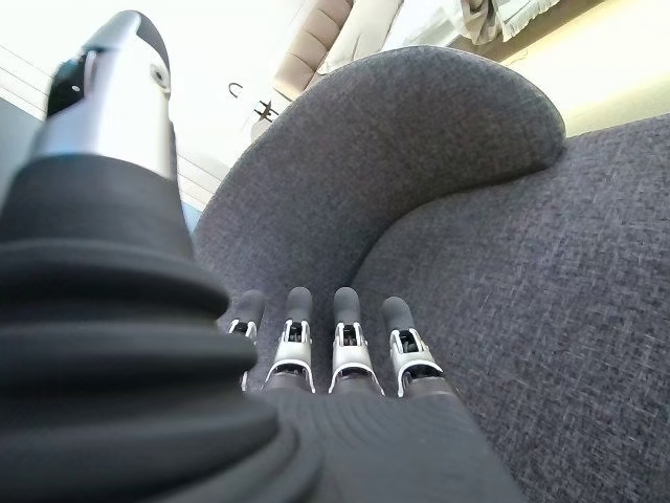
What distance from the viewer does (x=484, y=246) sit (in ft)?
1.619

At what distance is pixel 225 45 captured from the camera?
6.035 feet

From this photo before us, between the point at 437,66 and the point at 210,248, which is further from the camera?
the point at 210,248

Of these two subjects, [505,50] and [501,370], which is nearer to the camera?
[501,370]

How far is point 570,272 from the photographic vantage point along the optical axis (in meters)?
0.373

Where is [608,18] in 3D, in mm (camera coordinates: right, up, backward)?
(904, 635, -987)

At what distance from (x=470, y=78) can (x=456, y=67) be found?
26 millimetres

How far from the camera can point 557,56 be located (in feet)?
3.785

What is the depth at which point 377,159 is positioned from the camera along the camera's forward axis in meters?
0.678

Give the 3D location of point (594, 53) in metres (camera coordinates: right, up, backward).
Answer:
(0.942, 0.579, -1.088)

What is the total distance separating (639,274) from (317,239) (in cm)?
55.2

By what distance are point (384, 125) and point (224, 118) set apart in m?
1.445

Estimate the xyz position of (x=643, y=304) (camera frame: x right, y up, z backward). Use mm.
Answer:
(317, -72, -310)

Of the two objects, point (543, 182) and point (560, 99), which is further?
point (560, 99)

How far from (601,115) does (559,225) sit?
2.756ft

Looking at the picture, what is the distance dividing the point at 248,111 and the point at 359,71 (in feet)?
4.707

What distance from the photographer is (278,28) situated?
2000 millimetres

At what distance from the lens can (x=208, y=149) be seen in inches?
71.56

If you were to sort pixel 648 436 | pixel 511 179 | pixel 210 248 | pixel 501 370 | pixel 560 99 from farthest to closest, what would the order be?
pixel 560 99 → pixel 210 248 → pixel 511 179 → pixel 501 370 → pixel 648 436

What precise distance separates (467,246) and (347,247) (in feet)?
1.046

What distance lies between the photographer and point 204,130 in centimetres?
180.0

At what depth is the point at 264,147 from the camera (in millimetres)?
794

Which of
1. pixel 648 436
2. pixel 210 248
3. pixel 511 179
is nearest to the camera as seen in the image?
pixel 648 436
